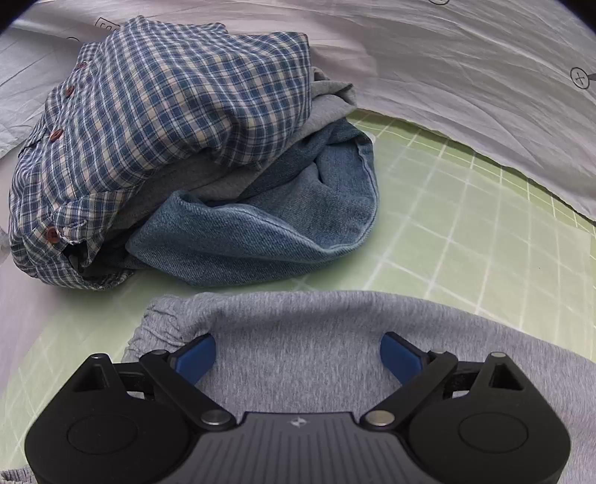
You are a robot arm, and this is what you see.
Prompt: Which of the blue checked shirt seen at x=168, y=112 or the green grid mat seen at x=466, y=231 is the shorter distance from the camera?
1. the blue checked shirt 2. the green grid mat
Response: 1.

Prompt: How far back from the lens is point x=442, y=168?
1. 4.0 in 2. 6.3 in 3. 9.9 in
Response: 3.

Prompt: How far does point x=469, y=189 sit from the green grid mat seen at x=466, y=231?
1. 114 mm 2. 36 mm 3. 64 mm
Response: 3.

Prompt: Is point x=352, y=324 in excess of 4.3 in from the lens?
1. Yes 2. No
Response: 1.

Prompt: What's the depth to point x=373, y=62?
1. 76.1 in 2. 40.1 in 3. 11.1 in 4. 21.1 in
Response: 3.

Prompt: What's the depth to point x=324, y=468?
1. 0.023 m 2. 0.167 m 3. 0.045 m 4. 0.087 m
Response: 3.

